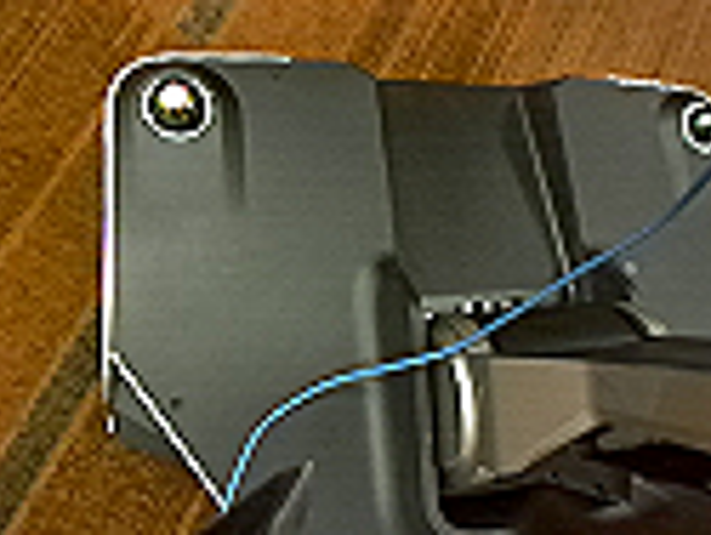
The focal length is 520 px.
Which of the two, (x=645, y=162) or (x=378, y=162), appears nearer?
(x=378, y=162)

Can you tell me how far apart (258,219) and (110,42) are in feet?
1.48

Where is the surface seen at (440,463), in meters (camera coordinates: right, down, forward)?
(0.062, 0.142, 0.370)

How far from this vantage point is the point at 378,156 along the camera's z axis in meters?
0.46

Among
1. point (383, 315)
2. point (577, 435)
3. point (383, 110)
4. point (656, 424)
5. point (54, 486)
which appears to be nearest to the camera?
point (656, 424)

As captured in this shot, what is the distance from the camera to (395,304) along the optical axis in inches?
16.17

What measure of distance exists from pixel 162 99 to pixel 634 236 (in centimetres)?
45.8

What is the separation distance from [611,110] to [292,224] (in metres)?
0.37

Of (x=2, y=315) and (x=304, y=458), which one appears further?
(x=2, y=315)

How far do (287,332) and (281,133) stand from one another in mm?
170

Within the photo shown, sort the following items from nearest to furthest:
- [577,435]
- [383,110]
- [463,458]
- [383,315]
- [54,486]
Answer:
[577,435], [463,458], [383,315], [383,110], [54,486]

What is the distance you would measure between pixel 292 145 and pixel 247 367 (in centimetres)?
18.9

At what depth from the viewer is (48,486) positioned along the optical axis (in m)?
0.64

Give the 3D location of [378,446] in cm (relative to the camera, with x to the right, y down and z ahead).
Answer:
(1.8, 13.6, 39.2)

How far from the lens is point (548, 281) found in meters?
0.50

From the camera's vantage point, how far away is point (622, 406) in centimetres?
23.6

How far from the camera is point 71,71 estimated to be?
69.1cm

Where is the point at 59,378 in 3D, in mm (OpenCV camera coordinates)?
(-368, 139, 662)

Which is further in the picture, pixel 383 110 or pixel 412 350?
pixel 383 110

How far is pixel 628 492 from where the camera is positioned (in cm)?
27.3

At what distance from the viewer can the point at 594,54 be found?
84.6cm

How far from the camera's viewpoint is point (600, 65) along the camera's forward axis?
0.86 meters

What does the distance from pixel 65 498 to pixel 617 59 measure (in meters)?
1.04
